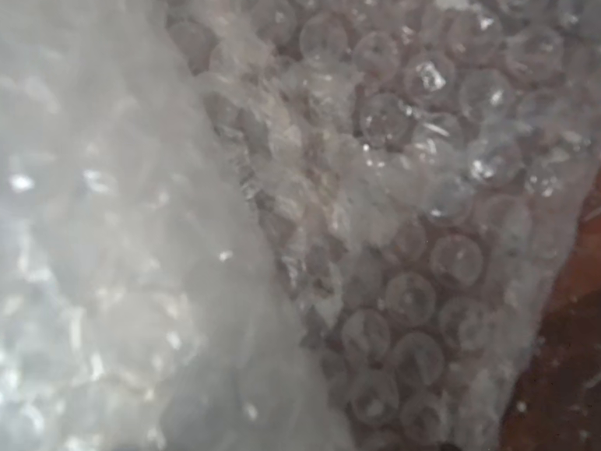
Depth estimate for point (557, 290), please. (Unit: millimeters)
Point (557, 290) has a depth from the camera of 101mm.
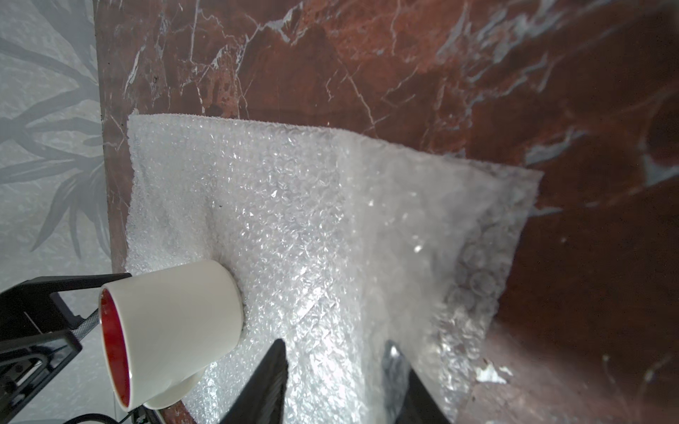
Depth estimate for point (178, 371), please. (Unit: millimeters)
Point (178, 371) has a depth from the camera of 173mm.
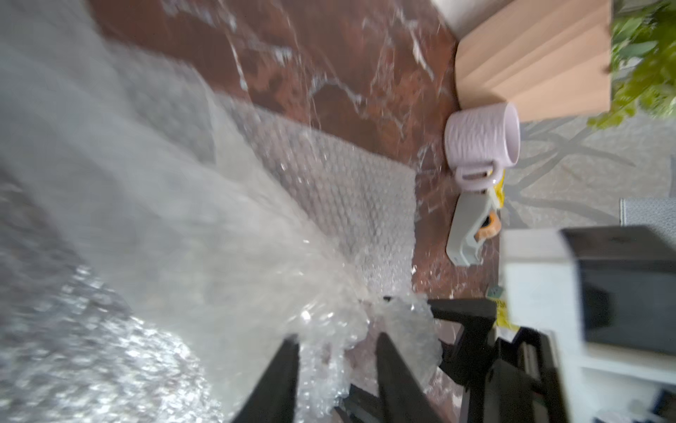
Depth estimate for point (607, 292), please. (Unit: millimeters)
Point (607, 292) has a depth from the camera of 69mm.
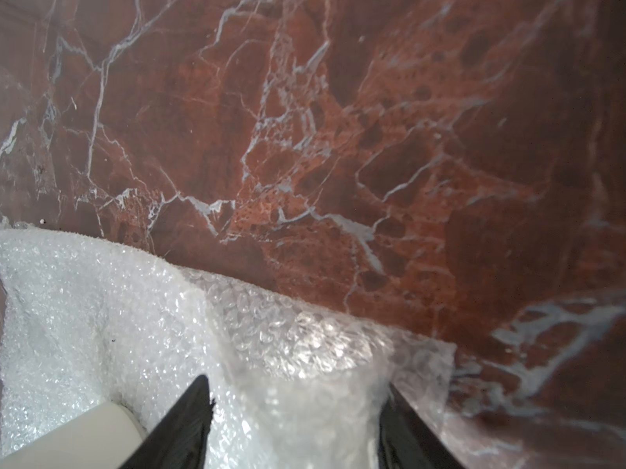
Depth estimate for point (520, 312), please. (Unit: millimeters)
Point (520, 312) has a depth from the camera of 87mm.
